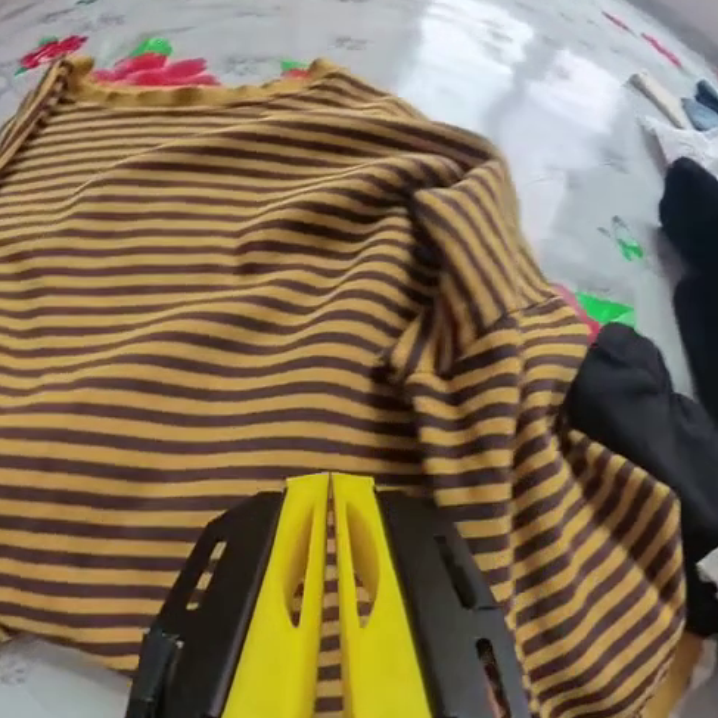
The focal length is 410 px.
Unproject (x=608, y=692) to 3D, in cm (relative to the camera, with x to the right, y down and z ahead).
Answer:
(11.6, 13.0, 12.0)

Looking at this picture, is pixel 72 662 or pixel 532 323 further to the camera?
pixel 532 323

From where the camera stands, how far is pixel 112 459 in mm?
148

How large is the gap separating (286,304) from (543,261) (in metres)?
0.181

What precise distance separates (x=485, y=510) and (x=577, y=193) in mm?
298

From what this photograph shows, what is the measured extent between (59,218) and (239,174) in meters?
0.111

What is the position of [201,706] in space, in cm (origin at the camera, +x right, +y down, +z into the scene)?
(-2.4, 5.2, 4.4)

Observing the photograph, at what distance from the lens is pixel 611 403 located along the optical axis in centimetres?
19.6

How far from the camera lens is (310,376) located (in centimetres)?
18.7

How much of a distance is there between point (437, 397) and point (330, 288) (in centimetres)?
8.1

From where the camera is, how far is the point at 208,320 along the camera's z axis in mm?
188

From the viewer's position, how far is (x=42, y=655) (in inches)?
4.74

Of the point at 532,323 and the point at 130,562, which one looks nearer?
the point at 130,562

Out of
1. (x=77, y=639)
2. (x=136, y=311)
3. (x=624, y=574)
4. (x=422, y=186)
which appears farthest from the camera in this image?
(x=422, y=186)

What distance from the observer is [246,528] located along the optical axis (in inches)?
3.44

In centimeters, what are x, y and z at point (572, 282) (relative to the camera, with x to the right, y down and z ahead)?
(14.7, -6.0, 27.4)

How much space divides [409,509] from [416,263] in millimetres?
165

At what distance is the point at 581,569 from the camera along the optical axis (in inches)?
6.17

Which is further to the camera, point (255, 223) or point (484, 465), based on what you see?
point (255, 223)

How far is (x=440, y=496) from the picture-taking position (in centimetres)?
15.8

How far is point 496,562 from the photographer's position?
0.461ft

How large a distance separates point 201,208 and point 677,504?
0.293 metres

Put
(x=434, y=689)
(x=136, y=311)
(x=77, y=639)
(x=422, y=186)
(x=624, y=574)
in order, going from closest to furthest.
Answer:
(x=434, y=689), (x=77, y=639), (x=624, y=574), (x=136, y=311), (x=422, y=186)
